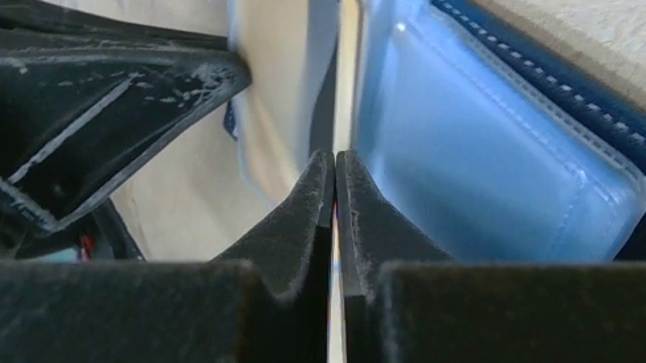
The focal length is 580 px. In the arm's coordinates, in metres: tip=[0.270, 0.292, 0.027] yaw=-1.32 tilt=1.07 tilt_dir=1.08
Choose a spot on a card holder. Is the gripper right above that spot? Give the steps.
Card holder: pixel (617, 133)
Spot straight below the gripper: (387, 147)
Gap right in the picture ≈ 0.066 m
Gap up in the picture ≈ 0.022 m
Picture right, in the arm's axes = (cos(yaw), sin(yaw)) = (cos(-1.32), sin(-1.32)) = (0.248, -0.969)
Picture up, in the arm's axes = (-sin(yaw), cos(yaw)) = (0.969, 0.248)
Move = gap right × picture right + gap up × picture up = 0.066 × (0.248, -0.969) + 0.022 × (0.969, 0.248) = (0.038, -0.058) m
Goal = tip + move = (0.270, 0.292) + (0.038, -0.058) = (0.308, 0.234) m
Distance to move = √(0.038² + (-0.058)²) = 0.069 m
Lined up (within 0.02 m)? 0.069 ≥ 0.02, so no
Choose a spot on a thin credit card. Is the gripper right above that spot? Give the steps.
Thin credit card: pixel (348, 60)
Spot straight below the gripper: (387, 147)
Gap right in the picture ≈ -0.001 m
Gap up in the picture ≈ 0.026 m
Picture right, in the arm's axes = (cos(yaw), sin(yaw)) = (cos(-1.32), sin(-1.32)) = (0.248, -0.969)
Picture up, in the arm's axes = (-sin(yaw), cos(yaw)) = (0.969, 0.248)
Move = gap right × picture right + gap up × picture up = -0.001 × (0.248, -0.969) + 0.026 × (0.969, 0.248) = (0.025, 0.007) m
Goal = tip + move = (0.270, 0.292) + (0.025, 0.007) = (0.295, 0.299) m
Distance to move = √(0.025² + 0.007²) = 0.026 m
Lined up (within 0.02 m)? 0.026 ≥ 0.02, so no
